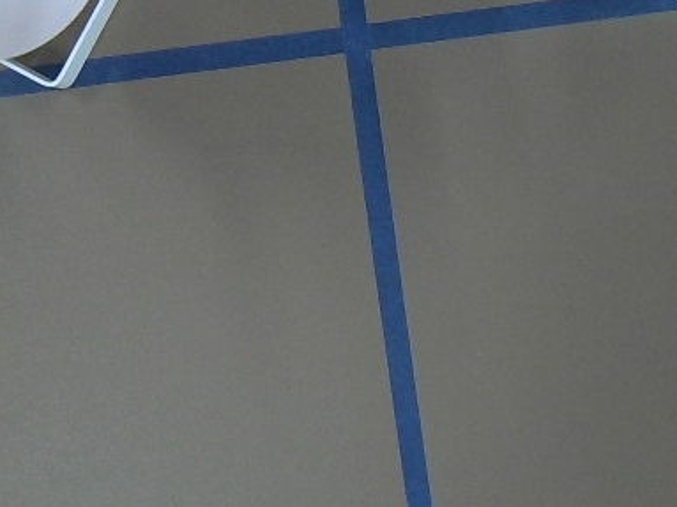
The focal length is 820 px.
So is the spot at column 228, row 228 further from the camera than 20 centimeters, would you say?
yes

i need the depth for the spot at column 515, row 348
about 31.6 centimeters

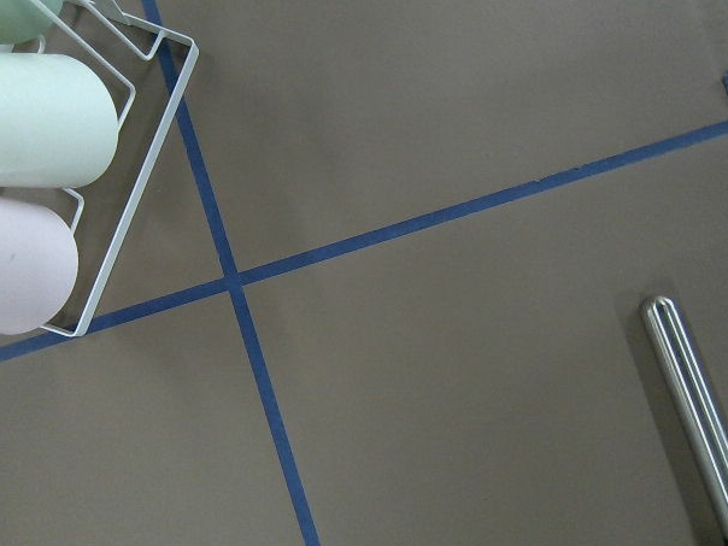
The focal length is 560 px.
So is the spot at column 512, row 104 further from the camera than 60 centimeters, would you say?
no

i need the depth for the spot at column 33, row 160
about 28.1 centimeters

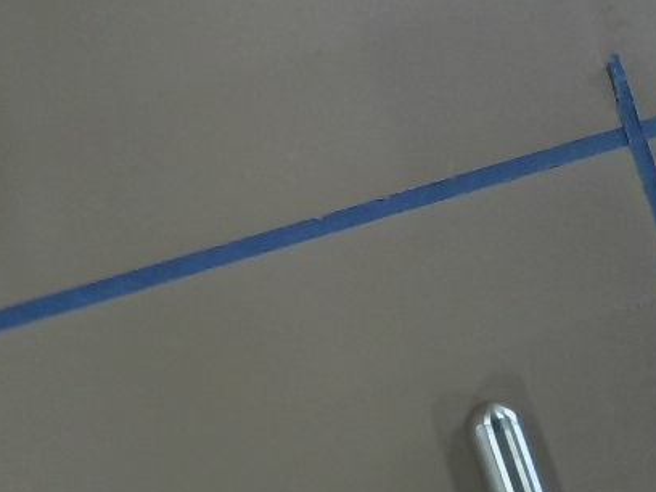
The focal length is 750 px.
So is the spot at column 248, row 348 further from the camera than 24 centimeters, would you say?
yes

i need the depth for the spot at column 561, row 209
about 37.3 centimeters

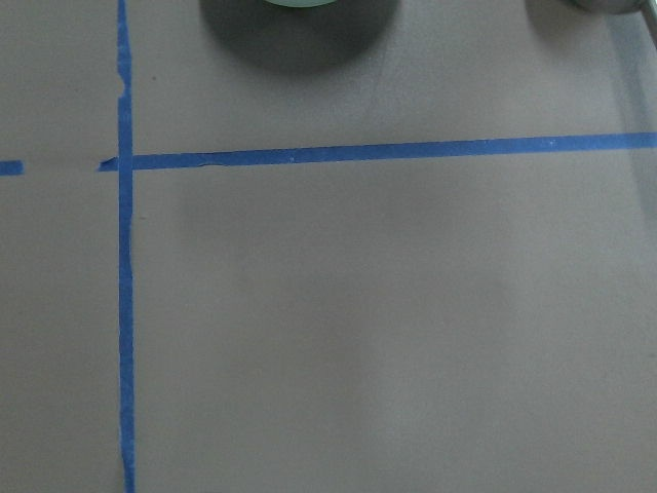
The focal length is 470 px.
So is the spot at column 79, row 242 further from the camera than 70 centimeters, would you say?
no

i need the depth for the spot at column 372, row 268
about 31.2 centimeters

